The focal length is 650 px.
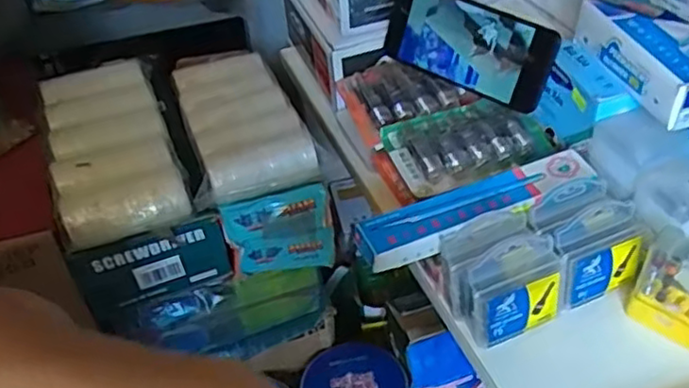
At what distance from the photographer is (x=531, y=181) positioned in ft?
1.728

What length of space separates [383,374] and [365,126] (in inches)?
10.89

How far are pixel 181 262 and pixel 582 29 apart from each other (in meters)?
0.396

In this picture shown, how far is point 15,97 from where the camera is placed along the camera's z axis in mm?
629

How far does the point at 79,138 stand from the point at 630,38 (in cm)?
46.0

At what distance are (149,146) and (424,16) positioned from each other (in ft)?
0.894

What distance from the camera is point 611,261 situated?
0.479 meters

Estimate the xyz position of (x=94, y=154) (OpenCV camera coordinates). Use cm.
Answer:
(-20.6, -3.2, 56.2)

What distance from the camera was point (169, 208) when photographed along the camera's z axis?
0.520m

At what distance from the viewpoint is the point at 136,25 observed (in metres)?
0.750

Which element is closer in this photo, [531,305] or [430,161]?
[531,305]

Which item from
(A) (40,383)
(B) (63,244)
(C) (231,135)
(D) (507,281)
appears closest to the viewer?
(A) (40,383)

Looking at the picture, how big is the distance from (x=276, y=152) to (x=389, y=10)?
195 mm

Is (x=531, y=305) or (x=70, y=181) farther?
(x=70, y=181)

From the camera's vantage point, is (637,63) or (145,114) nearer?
(637,63)

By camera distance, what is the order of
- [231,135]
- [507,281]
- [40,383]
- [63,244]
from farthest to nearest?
[231,135]
[63,244]
[507,281]
[40,383]

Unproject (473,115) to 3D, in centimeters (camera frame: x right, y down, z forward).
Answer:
(11.9, -7.2, 60.0)

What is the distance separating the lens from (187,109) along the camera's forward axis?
627mm

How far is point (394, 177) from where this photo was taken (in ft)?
1.961

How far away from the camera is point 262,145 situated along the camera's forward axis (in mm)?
558

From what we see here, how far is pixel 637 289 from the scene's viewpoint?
1.552 ft

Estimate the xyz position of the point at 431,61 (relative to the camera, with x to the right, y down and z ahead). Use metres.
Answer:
(0.083, -0.125, 0.621)

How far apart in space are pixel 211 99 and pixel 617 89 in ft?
1.201
